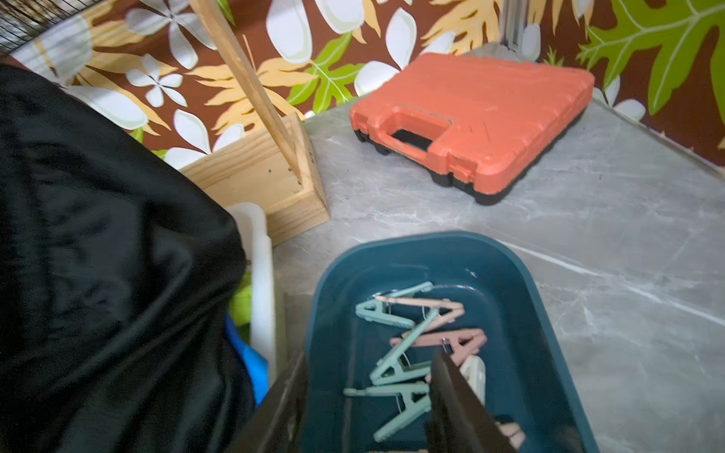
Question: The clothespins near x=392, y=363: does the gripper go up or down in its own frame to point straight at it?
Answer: down

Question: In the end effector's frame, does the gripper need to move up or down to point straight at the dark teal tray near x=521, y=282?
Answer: down

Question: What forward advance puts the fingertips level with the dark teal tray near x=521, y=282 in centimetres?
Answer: 8.0 cm

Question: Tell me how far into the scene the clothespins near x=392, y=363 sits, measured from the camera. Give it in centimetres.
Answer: 20.8 cm

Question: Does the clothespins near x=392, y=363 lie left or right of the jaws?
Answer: right

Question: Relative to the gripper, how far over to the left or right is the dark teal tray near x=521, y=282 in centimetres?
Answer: right by 10.6 cm

